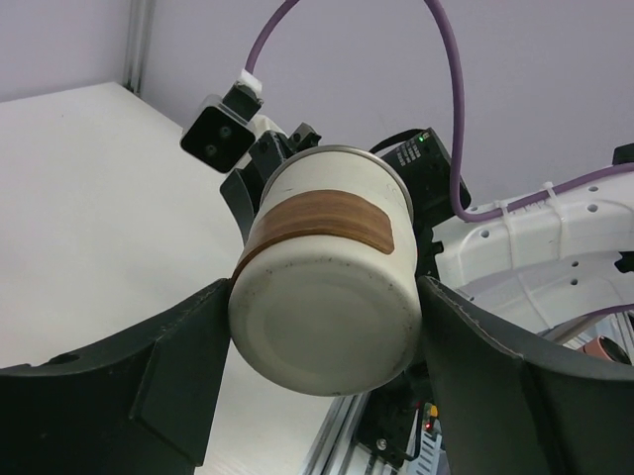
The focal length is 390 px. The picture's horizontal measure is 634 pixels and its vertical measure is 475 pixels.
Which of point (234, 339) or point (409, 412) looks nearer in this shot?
point (234, 339)

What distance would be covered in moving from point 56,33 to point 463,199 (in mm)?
737

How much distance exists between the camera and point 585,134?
1.910ft

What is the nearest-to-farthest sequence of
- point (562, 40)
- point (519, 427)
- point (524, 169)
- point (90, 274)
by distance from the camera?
point (519, 427) → point (90, 274) → point (562, 40) → point (524, 169)

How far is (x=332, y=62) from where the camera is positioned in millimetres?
668

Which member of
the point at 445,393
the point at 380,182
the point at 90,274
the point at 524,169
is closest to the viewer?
the point at 445,393

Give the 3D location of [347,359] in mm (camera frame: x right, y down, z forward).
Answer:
(8, 40, 126)

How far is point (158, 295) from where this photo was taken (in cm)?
50.6

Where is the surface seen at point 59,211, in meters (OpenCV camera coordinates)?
(-0.366, -0.037, 0.534)

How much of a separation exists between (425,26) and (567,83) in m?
0.226

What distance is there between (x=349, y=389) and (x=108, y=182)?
0.604 metres

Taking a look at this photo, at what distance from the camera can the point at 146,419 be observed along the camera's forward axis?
3.07 inches

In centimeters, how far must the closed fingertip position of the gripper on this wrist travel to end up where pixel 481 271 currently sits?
24.2

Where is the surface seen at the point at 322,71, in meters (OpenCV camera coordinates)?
(0.001, -0.295, 0.682)

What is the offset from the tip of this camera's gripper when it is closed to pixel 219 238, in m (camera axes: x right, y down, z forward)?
(-0.166, -0.018, 0.472)

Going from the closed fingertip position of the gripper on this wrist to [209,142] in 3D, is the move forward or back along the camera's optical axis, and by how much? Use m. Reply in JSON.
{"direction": "forward", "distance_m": 0.121}

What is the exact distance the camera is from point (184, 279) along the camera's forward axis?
54.1 centimetres

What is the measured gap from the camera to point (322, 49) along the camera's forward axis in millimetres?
664

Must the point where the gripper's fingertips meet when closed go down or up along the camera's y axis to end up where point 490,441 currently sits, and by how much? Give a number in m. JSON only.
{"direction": "down", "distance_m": 0.024}

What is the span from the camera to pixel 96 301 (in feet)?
1.532

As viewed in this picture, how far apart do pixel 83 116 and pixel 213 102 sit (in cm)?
57.7

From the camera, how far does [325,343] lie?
124mm

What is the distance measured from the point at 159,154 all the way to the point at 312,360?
26.62 inches

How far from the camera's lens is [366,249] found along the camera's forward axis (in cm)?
11.3

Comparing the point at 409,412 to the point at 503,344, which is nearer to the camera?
the point at 503,344

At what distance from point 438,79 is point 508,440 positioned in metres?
0.637

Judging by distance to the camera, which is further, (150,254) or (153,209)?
(153,209)
